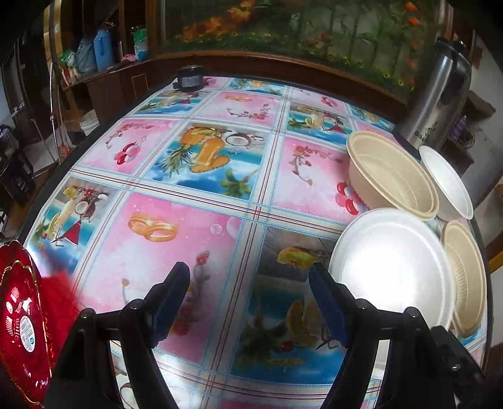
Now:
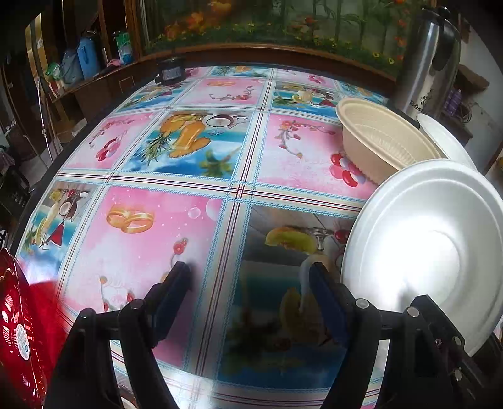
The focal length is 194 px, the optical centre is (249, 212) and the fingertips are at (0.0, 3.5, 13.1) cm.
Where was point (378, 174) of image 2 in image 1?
[377, 205]
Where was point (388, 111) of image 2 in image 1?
[393, 144]
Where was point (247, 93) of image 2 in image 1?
[264, 112]
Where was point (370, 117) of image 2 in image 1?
[377, 149]
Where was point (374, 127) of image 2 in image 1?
[379, 158]
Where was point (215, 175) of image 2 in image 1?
[235, 194]
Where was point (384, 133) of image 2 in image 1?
[388, 165]
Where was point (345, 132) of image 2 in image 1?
[353, 166]
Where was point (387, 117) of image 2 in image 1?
[392, 150]
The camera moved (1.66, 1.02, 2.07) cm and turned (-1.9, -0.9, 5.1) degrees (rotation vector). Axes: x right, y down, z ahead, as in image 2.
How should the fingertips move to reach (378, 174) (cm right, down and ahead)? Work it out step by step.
In image 1: (377, 205)
Lens distortion: too large to triangulate
Depth by eye ~ 14.0 cm
Right of the camera ~ 11.3 cm
Down from the camera ~ -3.4 cm
From the fingertips = (right, down, depth) - fingertips = (11.3, -3.4, 14.0) - (0.0, 3.5, 13.1) = (11.3, -6.9, 0.9) cm
Would closing now pinch that exact spot? no
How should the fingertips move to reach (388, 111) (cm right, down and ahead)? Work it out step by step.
In image 1: (393, 144)
Lens distortion: too large to triangulate
Depth by eye ~ 17.6 cm
Right of the camera ~ 17.8 cm
Down from the camera ~ -13.1 cm
From the fingertips = (right, down, depth) - fingertips = (17.8, -13.1, 17.6) - (0.0, 3.5, 13.1) = (17.8, -16.6, 4.5) cm
Would closing now pinch that exact spot? no
